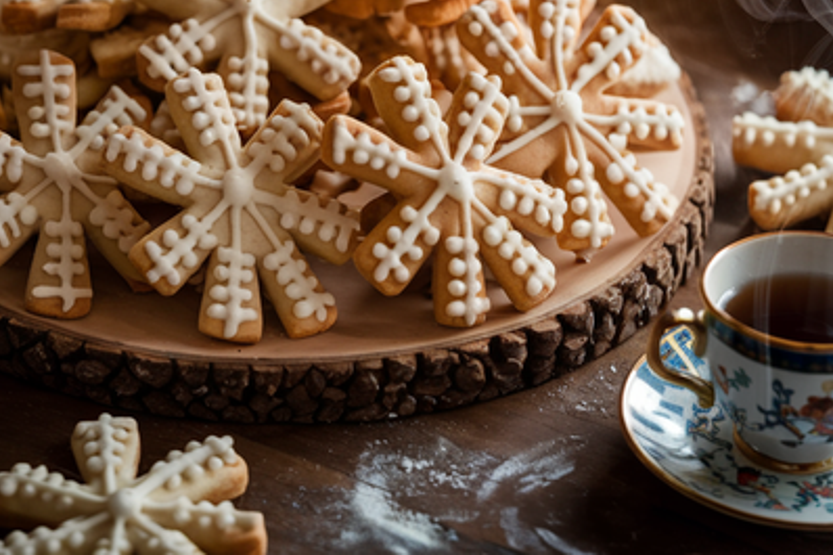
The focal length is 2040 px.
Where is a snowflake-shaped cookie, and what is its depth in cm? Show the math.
Location: (235, 212)
Endpoints: (168, 84), (306, 334)
Apparent size = sqrt((306 - 168)^2 + (334 - 84)^2) = 286 px
Actual size: about 9.9 cm
Distance = focal length * actual size / apparent size = 2040 * 9.9 / 286 = 70.6 cm
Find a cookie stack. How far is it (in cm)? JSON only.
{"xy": [283, 99], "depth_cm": 73.6}
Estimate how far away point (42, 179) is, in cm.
72.5
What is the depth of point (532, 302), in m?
0.702
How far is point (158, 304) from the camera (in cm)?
71.5
